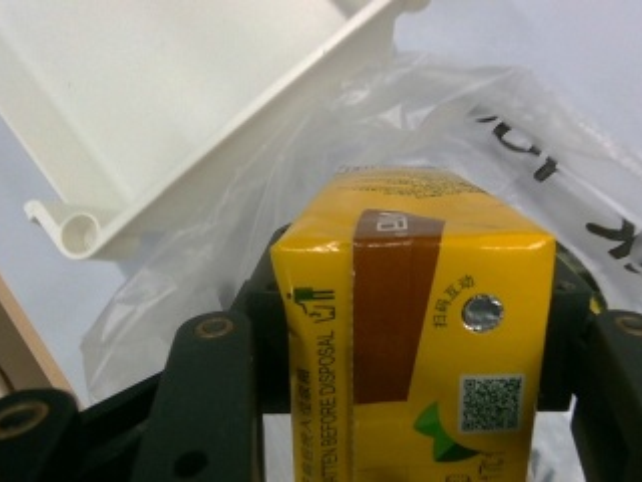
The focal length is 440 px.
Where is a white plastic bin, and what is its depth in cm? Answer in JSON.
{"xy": [153, 111], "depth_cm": 26.1}
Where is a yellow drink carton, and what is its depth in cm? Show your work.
Location: (412, 342)
Endpoints: (289, 325), (544, 325)
Apparent span = 544 − 289 = 255 px
Real span ≈ 4.2 cm
Distance = focal length × real span / apparent span = 440 × 4.2 / 255 = 7.2 cm
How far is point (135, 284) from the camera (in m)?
0.173
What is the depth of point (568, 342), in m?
0.078
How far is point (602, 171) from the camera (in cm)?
22.7
